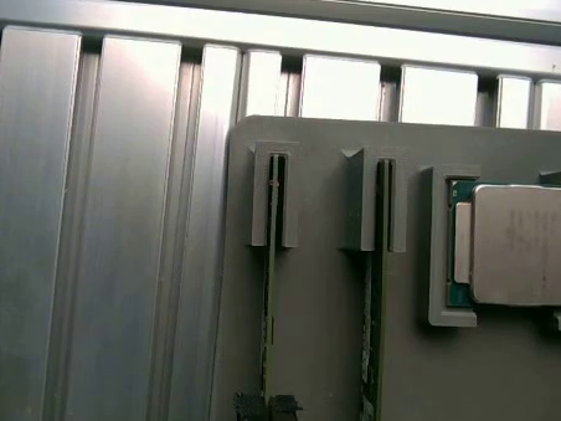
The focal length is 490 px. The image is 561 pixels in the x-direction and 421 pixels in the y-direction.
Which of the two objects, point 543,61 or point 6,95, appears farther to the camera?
point 543,61

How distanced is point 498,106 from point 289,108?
0.278 feet

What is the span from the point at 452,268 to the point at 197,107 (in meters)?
0.113

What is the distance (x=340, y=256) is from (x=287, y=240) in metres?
0.032

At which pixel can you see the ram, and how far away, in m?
[272, 289], 0.166 m

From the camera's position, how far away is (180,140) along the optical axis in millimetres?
192

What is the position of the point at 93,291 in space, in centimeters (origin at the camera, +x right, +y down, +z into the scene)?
(-7.2, 3.1, 18.3)

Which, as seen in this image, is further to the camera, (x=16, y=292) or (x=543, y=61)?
(x=543, y=61)

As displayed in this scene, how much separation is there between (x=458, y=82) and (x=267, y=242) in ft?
0.347

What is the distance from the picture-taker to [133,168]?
0.617 feet

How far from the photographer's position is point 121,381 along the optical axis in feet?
0.594

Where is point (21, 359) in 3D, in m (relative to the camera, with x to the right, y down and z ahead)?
(-0.099, 0.057, 0.178)

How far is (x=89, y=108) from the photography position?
0.619ft

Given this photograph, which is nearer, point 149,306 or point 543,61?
point 149,306

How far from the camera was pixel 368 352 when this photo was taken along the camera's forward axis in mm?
173

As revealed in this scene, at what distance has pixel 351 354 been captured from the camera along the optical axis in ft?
0.602

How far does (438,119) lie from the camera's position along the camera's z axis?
201mm

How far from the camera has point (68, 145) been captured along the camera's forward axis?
0.186 m

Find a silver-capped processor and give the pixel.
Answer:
(524,242)
